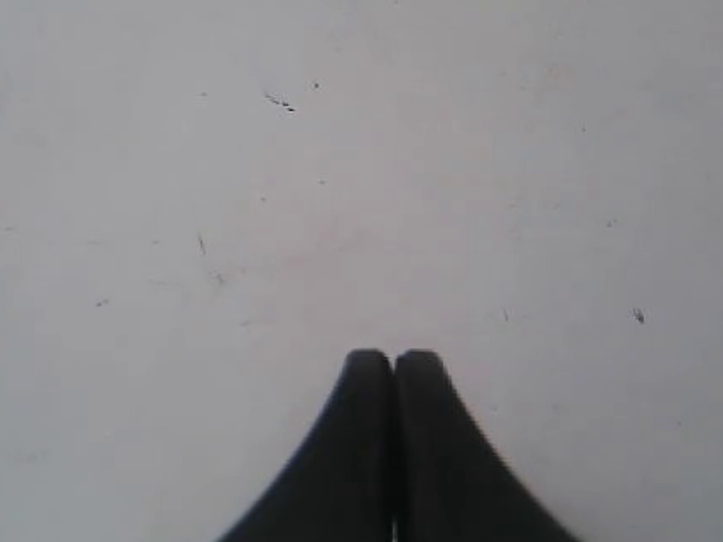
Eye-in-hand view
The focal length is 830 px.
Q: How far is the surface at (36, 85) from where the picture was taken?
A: 12.5 in
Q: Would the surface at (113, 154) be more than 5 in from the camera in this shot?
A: yes
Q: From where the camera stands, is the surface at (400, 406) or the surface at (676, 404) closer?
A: the surface at (400, 406)
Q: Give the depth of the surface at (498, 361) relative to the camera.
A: 9.6 in
